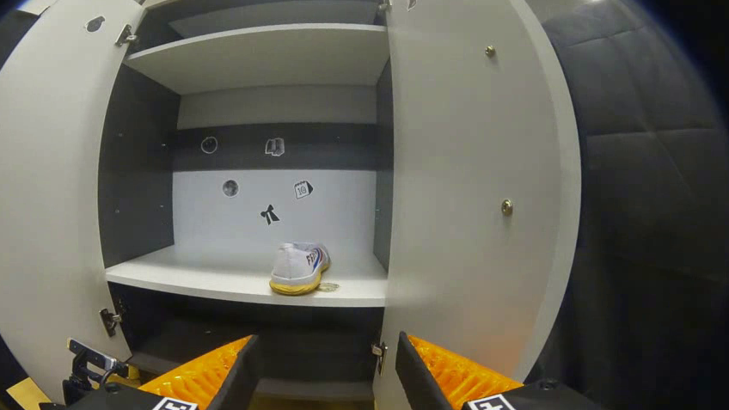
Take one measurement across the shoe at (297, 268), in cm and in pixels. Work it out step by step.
True span ~ 6.5 cm
Edge pixels: (274, 263), (321, 273)
Span in pixels = sqrt((321 - 274)**2 + (273 - 263)**2) = 48 px
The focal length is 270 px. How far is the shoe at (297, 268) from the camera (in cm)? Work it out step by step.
Distance = focal length * true span / span in pixels = 270 * 6.5 / 48 = 36.6 cm
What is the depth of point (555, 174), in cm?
7.9
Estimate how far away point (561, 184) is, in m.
0.076
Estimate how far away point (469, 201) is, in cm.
15.3
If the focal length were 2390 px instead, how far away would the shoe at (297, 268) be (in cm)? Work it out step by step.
Distance = focal length * true span / span in pixels = 2390 * 6.5 / 48 = 323.6 cm
